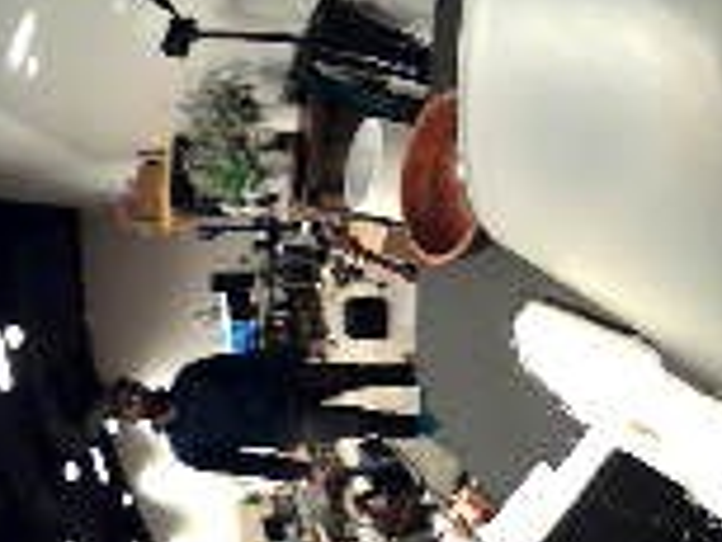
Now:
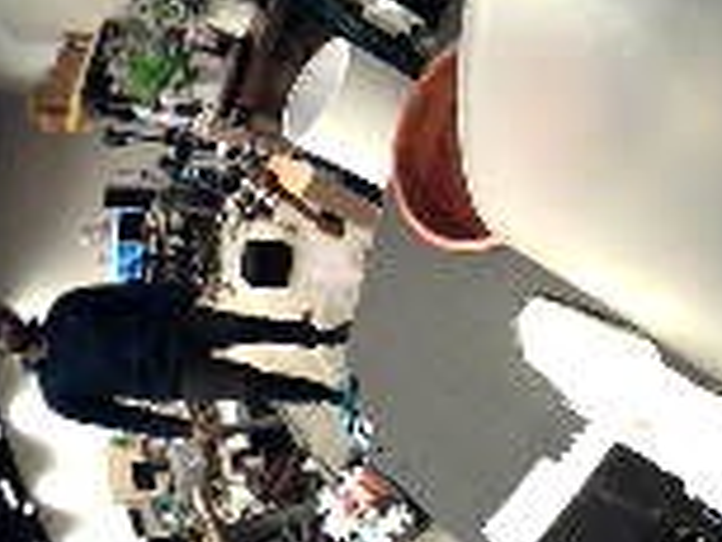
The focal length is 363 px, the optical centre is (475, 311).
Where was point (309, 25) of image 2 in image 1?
[346, 112]
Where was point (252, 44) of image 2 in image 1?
[305, 137]
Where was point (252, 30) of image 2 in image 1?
[302, 126]
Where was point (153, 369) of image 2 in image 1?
[272, 418]
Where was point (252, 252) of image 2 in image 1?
[351, 310]
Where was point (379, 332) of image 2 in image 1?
[434, 346]
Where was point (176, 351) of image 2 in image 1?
[292, 401]
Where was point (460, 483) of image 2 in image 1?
[501, 455]
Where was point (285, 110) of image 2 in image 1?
[344, 184]
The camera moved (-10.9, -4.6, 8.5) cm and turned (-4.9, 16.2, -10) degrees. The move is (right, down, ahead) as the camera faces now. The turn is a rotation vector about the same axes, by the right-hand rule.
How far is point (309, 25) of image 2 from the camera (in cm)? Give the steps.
In image 1: (346, 112)
Lens distortion: too large to triangulate
Depth ≈ 78.7 cm
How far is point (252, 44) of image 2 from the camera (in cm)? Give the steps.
In image 1: (305, 137)
Lens distortion: too large to triangulate
Depth ≈ 70.8 cm
